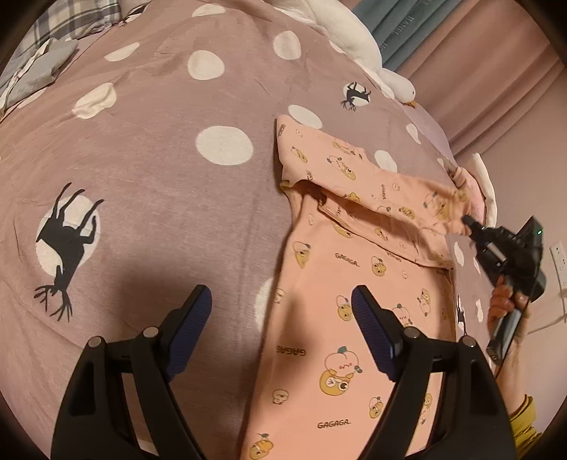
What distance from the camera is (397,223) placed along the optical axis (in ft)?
1.027

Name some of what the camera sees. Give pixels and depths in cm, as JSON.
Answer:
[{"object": "pink shirt", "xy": [347, 283], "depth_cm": 20.9}]

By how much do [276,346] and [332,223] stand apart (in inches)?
5.80

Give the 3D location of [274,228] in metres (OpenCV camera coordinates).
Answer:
(-0.010, -0.003, 0.203)

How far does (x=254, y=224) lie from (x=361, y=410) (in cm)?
20.8

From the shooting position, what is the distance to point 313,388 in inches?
5.53

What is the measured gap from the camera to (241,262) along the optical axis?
17.3 cm

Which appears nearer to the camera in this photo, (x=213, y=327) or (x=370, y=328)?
(x=370, y=328)

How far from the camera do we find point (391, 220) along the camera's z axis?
1.012 ft

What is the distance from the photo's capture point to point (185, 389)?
105 mm

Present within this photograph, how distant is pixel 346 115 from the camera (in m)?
0.405

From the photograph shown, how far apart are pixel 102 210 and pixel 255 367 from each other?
171mm

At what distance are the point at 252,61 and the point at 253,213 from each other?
1.050 feet

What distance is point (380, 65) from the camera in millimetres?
553

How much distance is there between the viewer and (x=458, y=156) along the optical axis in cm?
112.6

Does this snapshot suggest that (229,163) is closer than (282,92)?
Yes

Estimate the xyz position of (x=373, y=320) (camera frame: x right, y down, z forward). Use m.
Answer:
(0.039, 0.038, 0.083)

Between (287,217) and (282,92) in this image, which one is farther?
(282,92)
